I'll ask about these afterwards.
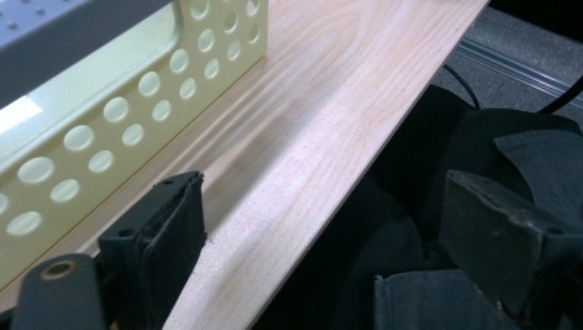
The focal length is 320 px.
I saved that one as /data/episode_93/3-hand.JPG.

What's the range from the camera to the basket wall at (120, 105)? 0.111 m
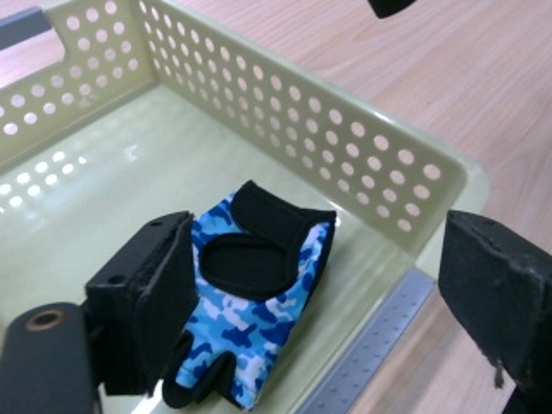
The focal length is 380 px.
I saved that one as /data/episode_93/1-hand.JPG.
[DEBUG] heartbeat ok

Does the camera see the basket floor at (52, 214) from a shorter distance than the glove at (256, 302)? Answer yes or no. no
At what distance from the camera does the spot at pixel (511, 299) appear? 0.070 m
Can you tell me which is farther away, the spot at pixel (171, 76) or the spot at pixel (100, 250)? the spot at pixel (171, 76)
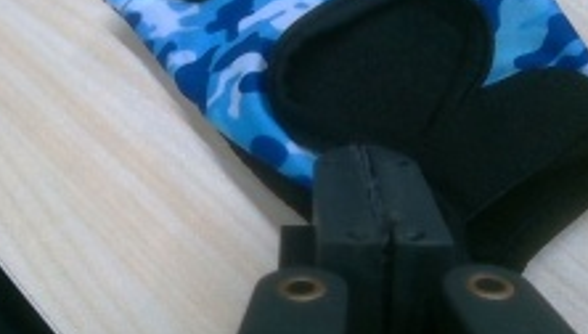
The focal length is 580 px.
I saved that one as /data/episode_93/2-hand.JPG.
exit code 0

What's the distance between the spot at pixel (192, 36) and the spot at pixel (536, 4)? 0.081 m
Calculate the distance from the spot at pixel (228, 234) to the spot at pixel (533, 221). 0.064 m
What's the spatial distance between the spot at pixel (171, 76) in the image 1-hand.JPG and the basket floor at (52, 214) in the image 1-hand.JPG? 0.143 m
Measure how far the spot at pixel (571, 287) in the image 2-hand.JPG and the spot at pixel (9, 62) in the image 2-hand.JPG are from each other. 0.144 m
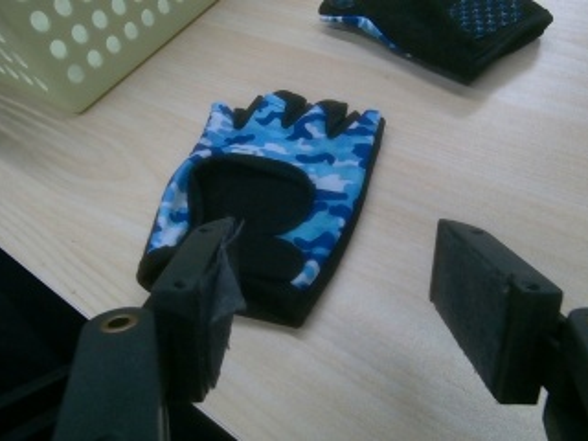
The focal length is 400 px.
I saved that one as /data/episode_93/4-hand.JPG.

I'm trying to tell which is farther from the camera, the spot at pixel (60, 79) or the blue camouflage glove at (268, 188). the spot at pixel (60, 79)
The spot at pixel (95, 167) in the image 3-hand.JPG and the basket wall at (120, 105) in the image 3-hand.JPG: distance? 0.026 m
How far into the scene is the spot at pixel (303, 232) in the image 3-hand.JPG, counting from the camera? 0.131 m
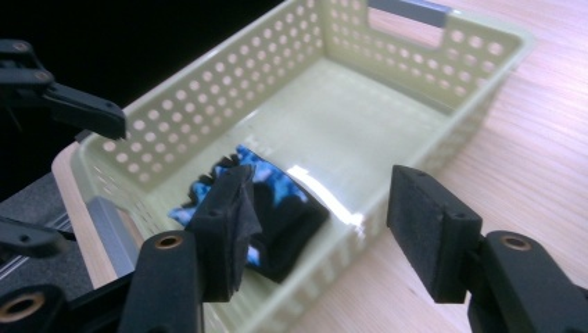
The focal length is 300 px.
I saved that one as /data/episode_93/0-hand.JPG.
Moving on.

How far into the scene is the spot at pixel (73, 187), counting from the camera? 0.339 m
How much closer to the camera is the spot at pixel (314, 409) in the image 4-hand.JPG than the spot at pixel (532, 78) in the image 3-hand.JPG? 1.105 m
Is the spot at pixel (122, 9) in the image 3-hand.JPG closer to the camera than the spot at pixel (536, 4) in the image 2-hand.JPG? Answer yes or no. yes
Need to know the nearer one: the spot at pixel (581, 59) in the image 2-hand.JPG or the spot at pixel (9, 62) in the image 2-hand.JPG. the spot at pixel (581, 59) in the image 2-hand.JPG
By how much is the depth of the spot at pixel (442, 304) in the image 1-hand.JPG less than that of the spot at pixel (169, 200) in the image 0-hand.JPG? 0.078 m
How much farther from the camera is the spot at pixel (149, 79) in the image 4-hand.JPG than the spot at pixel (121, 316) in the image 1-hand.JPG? 0.187 m
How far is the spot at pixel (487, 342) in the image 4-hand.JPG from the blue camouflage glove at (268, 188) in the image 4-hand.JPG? 0.118 m
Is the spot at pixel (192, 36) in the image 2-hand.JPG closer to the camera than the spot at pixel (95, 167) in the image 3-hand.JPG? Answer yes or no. no
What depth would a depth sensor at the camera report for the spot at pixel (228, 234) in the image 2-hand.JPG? 0.129 m
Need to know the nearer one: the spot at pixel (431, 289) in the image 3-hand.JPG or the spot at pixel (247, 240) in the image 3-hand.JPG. the spot at pixel (247, 240) in the image 3-hand.JPG
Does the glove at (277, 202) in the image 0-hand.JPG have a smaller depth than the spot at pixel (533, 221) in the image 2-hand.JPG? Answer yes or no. no
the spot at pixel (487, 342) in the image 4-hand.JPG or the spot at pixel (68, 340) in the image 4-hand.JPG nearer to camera the spot at pixel (487, 342) in the image 4-hand.JPG
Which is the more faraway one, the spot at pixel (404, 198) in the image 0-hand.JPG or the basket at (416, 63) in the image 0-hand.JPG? the basket at (416, 63) in the image 0-hand.JPG
